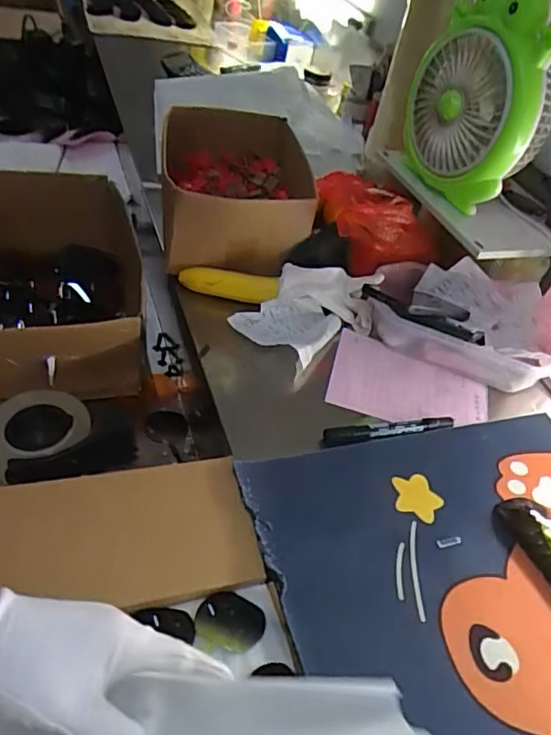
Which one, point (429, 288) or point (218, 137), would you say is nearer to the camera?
point (429, 288)

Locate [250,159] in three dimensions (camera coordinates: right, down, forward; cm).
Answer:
(-4.7, -38.3, 104.3)

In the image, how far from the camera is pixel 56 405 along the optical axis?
72.5cm

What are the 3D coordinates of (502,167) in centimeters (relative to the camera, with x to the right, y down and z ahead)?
(30.1, -26.5, 74.7)

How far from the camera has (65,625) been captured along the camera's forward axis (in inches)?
12.54

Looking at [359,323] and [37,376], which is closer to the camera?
[37,376]

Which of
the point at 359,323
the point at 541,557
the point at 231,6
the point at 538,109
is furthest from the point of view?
the point at 231,6

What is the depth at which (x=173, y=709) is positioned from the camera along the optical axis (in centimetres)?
34.2

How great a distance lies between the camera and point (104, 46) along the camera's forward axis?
5.139 feet

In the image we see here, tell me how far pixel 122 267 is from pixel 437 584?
31.72 inches

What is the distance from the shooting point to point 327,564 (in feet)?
1.755

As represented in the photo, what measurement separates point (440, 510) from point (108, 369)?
45.9 cm

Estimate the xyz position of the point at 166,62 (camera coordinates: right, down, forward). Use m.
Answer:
(-0.269, -0.750, 1.390)

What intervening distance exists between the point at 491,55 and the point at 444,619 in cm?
65.3

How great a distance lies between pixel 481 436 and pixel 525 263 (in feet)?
0.907

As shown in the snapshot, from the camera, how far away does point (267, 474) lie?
1.961ft

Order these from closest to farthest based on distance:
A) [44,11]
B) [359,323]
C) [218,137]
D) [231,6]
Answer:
[359,323] < [218,137] < [44,11] < [231,6]

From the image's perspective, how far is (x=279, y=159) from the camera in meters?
1.009

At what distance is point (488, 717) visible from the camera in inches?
17.96

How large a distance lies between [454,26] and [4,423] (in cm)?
78.6

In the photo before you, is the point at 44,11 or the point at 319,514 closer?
the point at 319,514

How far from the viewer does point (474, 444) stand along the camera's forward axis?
2.225 feet

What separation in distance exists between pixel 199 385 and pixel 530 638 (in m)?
0.562
